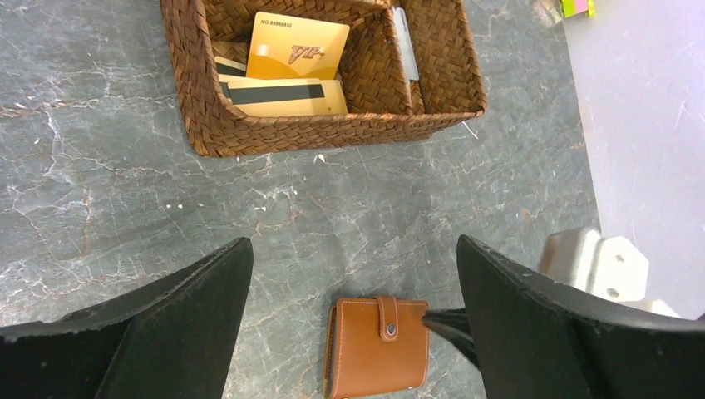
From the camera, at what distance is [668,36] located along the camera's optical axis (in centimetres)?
60.9

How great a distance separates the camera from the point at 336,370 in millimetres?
281

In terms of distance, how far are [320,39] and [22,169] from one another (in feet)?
0.717

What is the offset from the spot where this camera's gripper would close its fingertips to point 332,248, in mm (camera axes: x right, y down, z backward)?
(-20, 23, -166)

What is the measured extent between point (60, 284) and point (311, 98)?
0.219 metres

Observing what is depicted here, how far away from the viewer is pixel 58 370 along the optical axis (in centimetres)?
5.3

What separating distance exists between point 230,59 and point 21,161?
0.151 meters

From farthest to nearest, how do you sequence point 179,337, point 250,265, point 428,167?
point 428,167 → point 250,265 → point 179,337

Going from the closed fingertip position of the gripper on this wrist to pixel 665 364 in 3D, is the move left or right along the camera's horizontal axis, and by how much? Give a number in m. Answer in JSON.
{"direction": "right", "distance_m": 0.045}

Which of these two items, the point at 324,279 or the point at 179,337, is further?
the point at 324,279

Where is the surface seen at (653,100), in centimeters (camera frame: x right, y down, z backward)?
(51.8, -17.5, -62.4)

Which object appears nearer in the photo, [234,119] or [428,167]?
[234,119]

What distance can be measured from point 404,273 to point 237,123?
22.3 cm

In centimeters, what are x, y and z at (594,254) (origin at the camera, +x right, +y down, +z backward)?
(11.3, 2.6, -17.1)

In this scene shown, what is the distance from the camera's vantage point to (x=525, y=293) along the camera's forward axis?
0.287 feet

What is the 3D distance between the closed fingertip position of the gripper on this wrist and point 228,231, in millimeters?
148

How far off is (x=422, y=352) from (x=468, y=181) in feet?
0.694

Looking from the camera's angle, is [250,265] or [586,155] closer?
[250,265]

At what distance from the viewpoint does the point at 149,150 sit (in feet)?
0.793

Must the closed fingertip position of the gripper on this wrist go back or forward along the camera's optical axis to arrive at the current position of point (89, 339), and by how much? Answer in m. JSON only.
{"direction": "back", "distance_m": 0.091}

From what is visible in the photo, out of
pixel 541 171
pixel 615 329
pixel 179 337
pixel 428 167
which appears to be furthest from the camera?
pixel 541 171

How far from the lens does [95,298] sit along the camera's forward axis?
213 millimetres

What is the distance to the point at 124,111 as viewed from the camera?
0.776 ft

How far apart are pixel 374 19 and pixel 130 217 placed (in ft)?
0.785

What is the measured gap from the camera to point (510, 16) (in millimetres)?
573

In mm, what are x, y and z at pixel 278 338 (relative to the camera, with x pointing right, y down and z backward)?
(-61, 106, -275)

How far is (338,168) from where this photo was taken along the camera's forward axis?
1.084 ft
